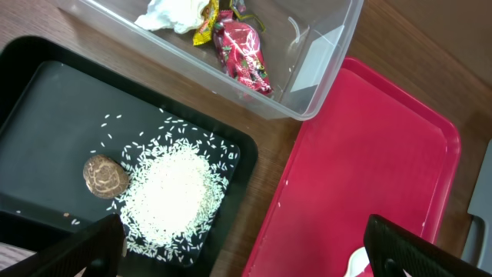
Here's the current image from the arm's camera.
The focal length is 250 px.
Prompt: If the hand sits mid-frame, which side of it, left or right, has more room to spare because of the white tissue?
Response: Right.

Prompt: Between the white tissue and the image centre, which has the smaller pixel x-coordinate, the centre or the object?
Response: The object.

